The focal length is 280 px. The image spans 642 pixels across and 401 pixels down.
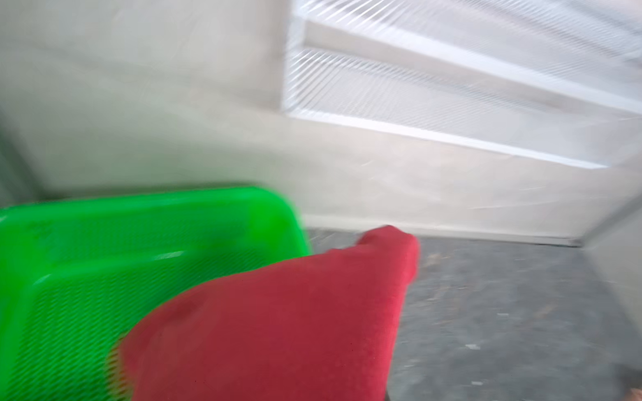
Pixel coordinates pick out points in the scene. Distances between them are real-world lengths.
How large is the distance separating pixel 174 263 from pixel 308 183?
0.768 ft

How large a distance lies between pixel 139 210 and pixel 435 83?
0.42 metres

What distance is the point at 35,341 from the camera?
0.35 metres

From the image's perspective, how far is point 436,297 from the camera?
0.49 meters

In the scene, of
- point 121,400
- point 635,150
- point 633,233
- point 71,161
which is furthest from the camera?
point 633,233

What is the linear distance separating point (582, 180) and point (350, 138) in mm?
531

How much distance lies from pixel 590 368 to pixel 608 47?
1.701 ft

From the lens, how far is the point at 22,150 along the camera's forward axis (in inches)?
16.27

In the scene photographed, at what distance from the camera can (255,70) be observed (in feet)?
1.14

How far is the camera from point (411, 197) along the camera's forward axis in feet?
1.76

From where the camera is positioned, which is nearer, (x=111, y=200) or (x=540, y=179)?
(x=111, y=200)

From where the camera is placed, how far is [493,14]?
0.883 ft

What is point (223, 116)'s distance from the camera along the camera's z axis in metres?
0.39

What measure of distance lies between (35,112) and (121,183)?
12.1 cm

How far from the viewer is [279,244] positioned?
434 millimetres

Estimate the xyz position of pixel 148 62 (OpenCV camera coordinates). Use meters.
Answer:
(-0.193, -0.146, 0.337)

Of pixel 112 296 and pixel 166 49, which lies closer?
pixel 166 49

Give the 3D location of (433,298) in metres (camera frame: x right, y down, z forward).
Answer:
(0.210, 0.170, 0.489)

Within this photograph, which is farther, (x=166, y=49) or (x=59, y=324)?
(x=59, y=324)

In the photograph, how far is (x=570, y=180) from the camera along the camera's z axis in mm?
536

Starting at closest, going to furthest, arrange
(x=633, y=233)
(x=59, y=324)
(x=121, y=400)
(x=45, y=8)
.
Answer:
(x=45, y=8) → (x=121, y=400) → (x=59, y=324) → (x=633, y=233)

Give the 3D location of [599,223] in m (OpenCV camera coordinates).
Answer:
(0.740, 0.058, 0.657)
